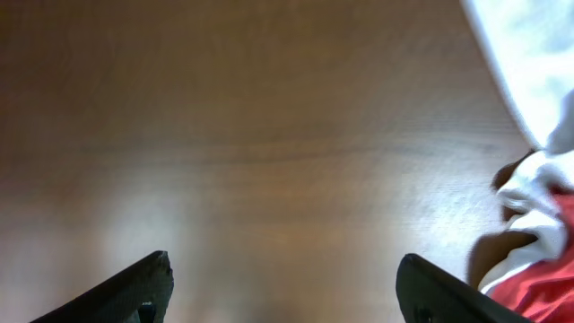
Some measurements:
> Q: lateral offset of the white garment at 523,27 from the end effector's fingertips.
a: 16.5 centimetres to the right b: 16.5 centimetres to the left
a
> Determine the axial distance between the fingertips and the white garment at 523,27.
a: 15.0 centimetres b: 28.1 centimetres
a
